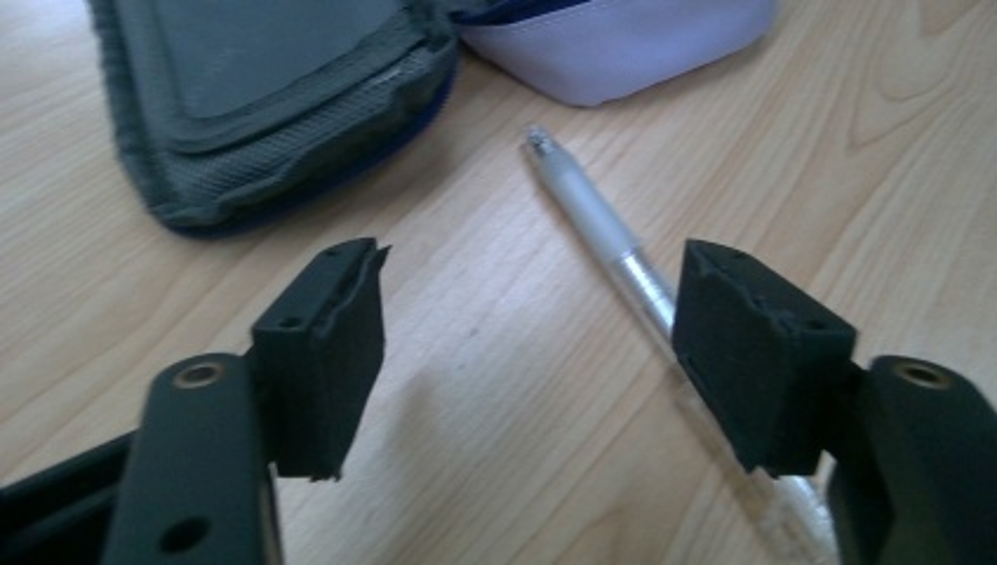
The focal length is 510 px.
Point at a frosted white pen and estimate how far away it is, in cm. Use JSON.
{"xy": [596, 222], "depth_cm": 14.3}
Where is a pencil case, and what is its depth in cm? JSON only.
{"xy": [271, 95], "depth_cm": 14.3}
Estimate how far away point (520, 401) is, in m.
0.130
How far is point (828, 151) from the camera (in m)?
0.166
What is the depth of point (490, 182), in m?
0.158
